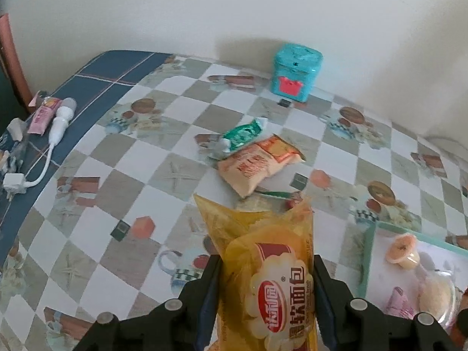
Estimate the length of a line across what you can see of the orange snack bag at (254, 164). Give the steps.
Actual size ≈ 9.5 cm
Opposite edges: (227, 183), (288, 143)
Size in the image = √((288 − 227)² + (183 − 143)²) = 73 px
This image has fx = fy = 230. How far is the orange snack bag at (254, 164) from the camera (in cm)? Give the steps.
Distance from the camera = focal length × actual size / size in the image = 230 × 9.5 / 73 = 29.9 cm
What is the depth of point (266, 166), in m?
0.28
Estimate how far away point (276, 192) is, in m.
0.29
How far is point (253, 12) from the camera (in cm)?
33.9
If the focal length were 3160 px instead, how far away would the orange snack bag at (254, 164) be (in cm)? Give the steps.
Distance from the camera = focal length × actual size / size in the image = 3160 × 9.5 / 73 = 411.2 cm
